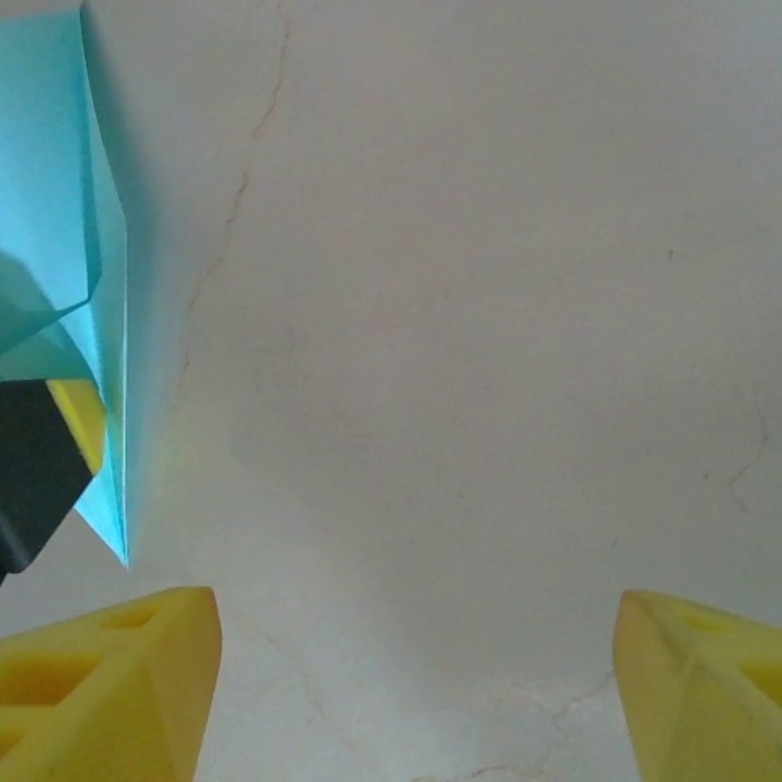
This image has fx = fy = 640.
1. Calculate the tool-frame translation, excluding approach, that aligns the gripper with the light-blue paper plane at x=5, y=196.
160 mm left, then 29 mm up
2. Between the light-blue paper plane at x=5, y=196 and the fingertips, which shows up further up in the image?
The light-blue paper plane at x=5, y=196
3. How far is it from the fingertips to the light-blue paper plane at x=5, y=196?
About 246 mm
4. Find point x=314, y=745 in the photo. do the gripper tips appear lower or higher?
Higher
